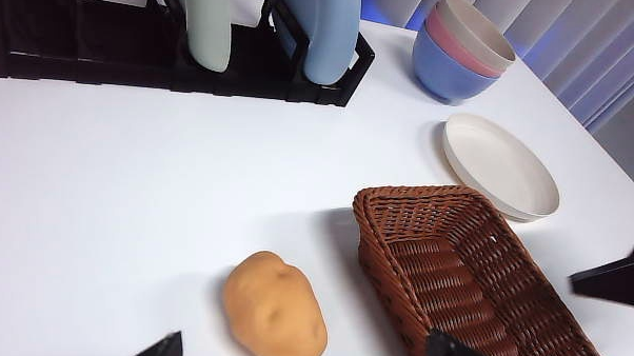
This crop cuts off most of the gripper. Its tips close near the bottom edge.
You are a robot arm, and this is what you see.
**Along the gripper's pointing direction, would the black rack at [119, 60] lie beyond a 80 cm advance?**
No.

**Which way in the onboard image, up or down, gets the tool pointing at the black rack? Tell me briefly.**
Camera frame says up.

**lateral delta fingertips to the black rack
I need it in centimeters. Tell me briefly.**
Should be 18.3 cm to the left.

